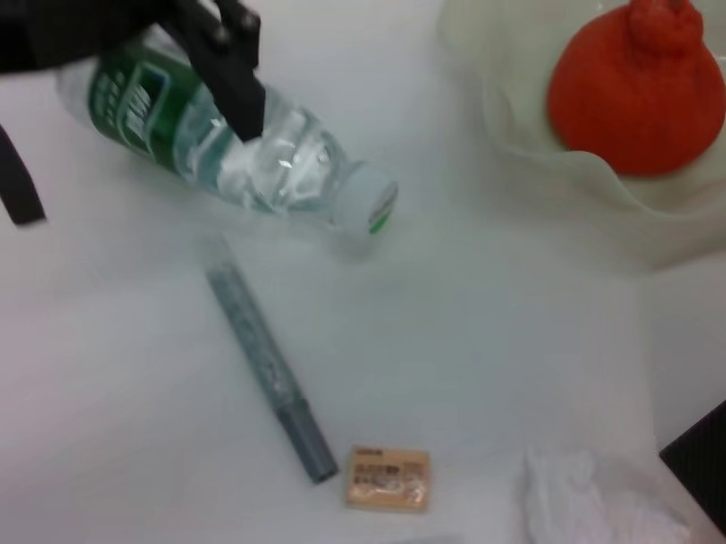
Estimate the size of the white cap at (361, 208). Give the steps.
Real span ≈ 3.2 cm
Opposite edges: (347, 234), (382, 172)
Span in the image = √((382 − 347)² + (234 − 172)²) = 71 px
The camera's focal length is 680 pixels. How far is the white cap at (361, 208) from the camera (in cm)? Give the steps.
Distance = focal length × real span ÷ span in the image = 680 × 3.2 ÷ 71 = 30.6 cm
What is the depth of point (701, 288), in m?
0.32
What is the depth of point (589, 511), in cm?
23.3
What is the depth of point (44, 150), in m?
0.37
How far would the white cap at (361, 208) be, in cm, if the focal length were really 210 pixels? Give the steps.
Distance = focal length × real span ÷ span in the image = 210 × 3.2 ÷ 71 = 9.5 cm
